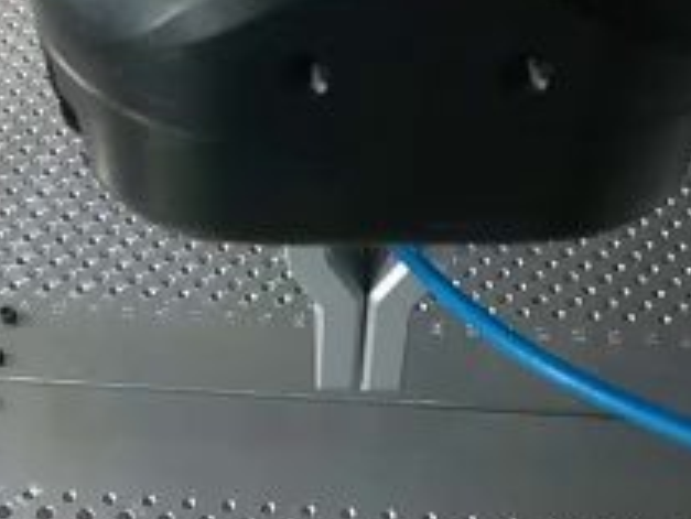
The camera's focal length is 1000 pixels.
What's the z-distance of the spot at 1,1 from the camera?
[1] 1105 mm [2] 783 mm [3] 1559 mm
2

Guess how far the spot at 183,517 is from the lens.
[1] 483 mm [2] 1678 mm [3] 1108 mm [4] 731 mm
1

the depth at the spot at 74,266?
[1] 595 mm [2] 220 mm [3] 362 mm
1

